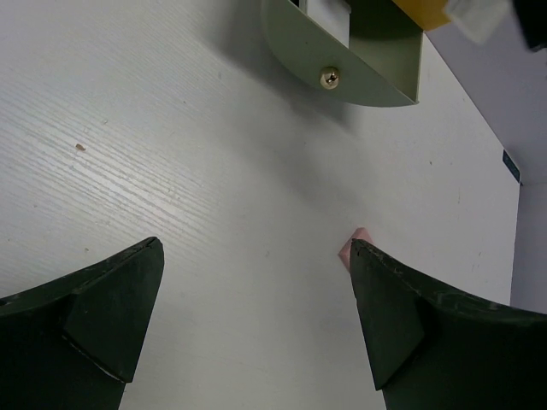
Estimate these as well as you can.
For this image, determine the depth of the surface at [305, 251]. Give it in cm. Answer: 38.6 centimetres.
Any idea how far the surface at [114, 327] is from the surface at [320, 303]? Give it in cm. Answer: Roughly 31.7 centimetres in a straight line.
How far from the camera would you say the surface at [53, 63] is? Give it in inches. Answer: Looks like 9.9 inches.
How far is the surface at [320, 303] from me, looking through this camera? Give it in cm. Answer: 39.2 centimetres from the camera.
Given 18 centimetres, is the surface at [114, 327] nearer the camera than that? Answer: yes
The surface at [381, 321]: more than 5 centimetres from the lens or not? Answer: yes
